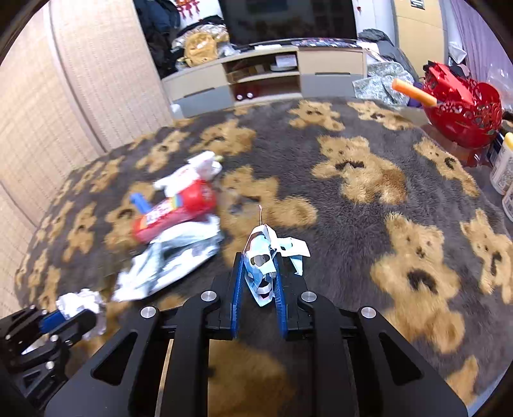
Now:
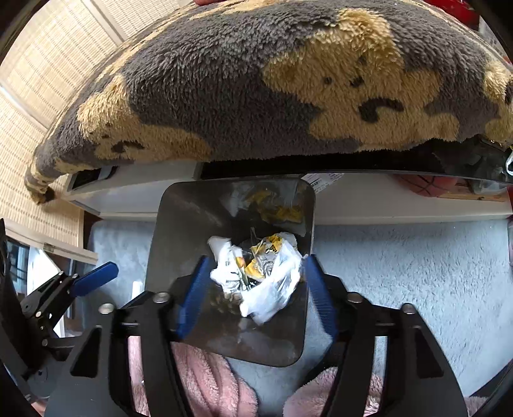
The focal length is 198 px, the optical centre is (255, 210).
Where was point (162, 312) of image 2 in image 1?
on the gripper
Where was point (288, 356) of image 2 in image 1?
out of view
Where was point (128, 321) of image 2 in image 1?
on the gripper
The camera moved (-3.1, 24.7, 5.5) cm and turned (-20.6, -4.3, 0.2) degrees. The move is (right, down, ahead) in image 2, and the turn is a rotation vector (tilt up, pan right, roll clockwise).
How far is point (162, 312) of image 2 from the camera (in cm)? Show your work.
In image 1: it moves with the camera, so can't triangulate
Depth by eye ≈ 6.4 cm
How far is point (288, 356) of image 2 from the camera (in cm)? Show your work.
In image 1: out of view, so can't triangulate
Depth by eye ≈ 14.6 cm
